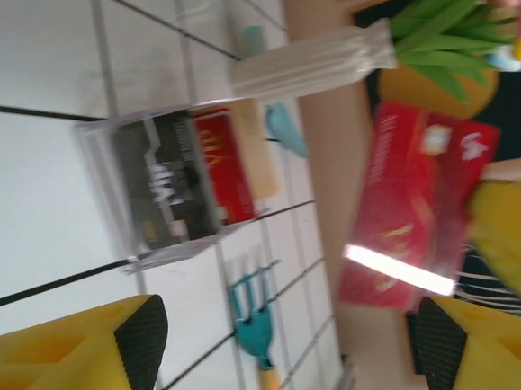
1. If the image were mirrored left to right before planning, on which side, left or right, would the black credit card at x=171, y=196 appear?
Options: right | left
right
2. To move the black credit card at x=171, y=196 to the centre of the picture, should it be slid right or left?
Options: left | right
right
